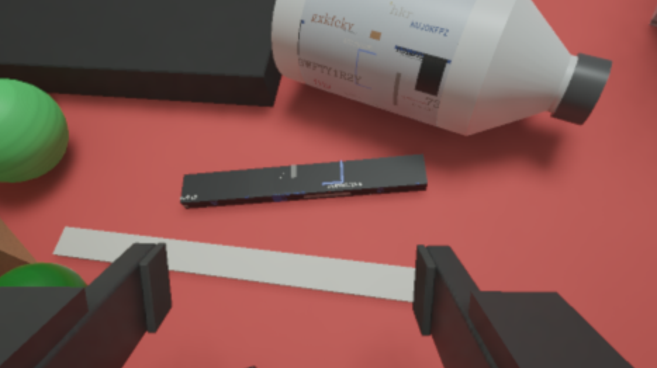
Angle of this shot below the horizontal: 61 deg
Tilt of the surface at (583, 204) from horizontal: 0 deg
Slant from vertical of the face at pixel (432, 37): 54 deg
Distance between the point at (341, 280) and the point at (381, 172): 5.8 centimeters
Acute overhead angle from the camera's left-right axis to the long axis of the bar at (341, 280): 9 deg
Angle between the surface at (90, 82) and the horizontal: 90 deg
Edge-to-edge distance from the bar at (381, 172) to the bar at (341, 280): 1.8 centimeters
